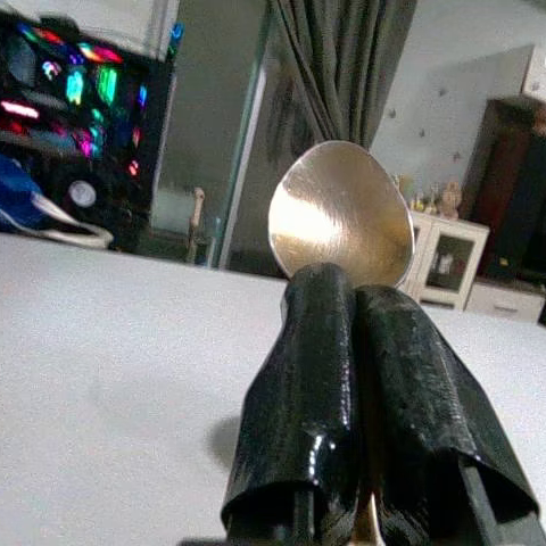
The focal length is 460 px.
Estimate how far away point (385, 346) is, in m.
0.069
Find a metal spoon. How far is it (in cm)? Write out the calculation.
Position in the image: (339, 211)
Opposite edges: (270, 203), (411, 220)
Size in the image = √((411 − 270)² + (220 − 203)²) = 142 px
True size ≈ 4.1 cm
Depth = focal length × true size ÷ size in the image = 460 × 4.1 ÷ 142 = 13.3 cm
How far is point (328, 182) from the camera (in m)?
0.136
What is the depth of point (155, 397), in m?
0.375
